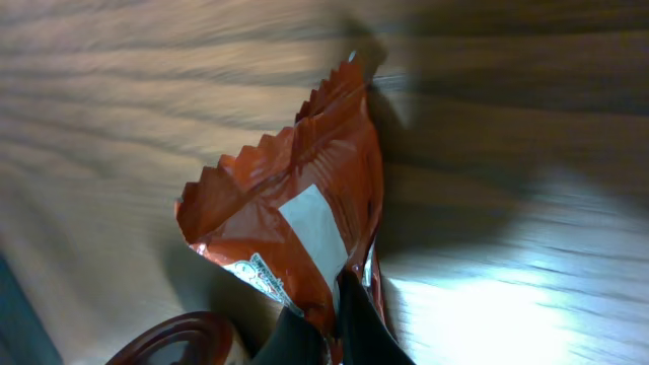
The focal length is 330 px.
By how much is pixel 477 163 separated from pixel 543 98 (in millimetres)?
18

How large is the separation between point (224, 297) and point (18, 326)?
1.146 feet

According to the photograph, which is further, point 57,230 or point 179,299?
point 57,230

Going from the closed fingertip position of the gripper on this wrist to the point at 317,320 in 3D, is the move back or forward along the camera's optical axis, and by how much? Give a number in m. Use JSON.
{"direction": "back", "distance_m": 0.024}

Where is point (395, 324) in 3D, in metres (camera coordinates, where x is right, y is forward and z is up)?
(0.024, 0.104, -0.046)

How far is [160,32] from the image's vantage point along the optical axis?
0.328 ft

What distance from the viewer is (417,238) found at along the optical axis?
0.286 ft

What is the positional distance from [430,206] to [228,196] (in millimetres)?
48

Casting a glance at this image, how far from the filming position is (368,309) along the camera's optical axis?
6.9 cm

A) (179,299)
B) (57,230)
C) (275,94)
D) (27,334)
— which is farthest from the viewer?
(27,334)

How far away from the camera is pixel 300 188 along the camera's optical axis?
0.228 ft

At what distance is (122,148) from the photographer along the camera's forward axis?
0.136m

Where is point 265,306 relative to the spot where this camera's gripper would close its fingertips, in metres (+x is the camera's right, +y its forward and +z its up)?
(-0.023, 0.040, -0.017)

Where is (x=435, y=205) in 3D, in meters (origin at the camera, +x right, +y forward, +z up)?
(0.028, 0.081, -0.006)

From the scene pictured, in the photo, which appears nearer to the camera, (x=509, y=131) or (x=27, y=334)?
(x=509, y=131)

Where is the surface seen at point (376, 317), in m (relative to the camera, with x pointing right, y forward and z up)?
(0.011, 0.066, -0.028)

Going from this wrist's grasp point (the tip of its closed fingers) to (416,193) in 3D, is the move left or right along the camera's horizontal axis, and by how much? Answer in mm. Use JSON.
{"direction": "right", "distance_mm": 24}

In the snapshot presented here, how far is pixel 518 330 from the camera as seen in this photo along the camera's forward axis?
0.084 meters

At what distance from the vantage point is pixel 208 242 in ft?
0.211

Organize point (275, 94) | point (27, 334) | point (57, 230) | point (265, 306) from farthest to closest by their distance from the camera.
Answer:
point (27, 334)
point (57, 230)
point (265, 306)
point (275, 94)

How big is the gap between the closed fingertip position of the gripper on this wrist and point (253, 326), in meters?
0.066

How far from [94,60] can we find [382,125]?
11.2cm

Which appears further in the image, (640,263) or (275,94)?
(275,94)

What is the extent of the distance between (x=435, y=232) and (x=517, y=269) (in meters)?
0.020

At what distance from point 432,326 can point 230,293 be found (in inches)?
3.37

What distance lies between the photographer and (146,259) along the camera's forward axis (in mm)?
167

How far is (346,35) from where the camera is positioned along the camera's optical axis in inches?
2.92
